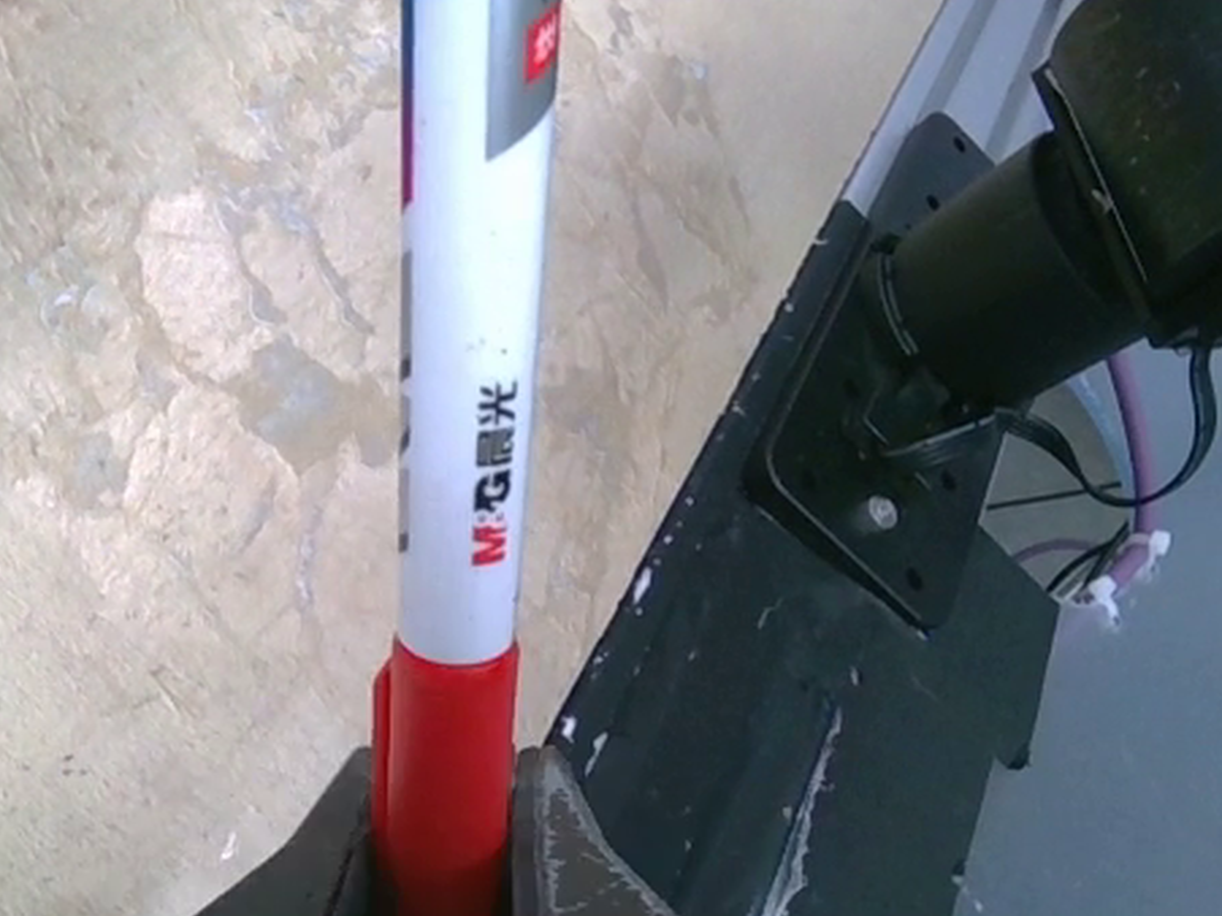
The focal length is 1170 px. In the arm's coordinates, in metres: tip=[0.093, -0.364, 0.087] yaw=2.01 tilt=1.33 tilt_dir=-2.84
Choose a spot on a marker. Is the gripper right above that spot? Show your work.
Marker: at (459, 640)
Where the gripper would land: (277, 873)
Offset right in the picture ≈ -0.026 m (measured parallel to the ground, though from here the point appears right of the landing spot)
Offset up in the picture ≈ -0.006 m (measured parallel to the ground, though from here the point appears above the landing spot)
Picture right, in the arm's axes = (cos(yaw), sin(yaw)) = (cos(2.01), sin(2.01)) = (-0.425, 0.905)
Picture up, in the arm's axes = (-sin(yaw), cos(yaw)) = (-0.905, -0.425)
Move = offset right · picture right + offset up · picture up = -0.026 · (-0.425, 0.905) + (-0.006) · (-0.905, -0.425) = (0.016, -0.021) m
New position = tip + move = (0.093, -0.364) + (0.016, -0.021) = (0.109, -0.385) m
Length of the move = √(0.016² + (-0.021)²) = 0.026 m
Lined up (within 0.02 m)? 0.026 ≥ 0.02, so no
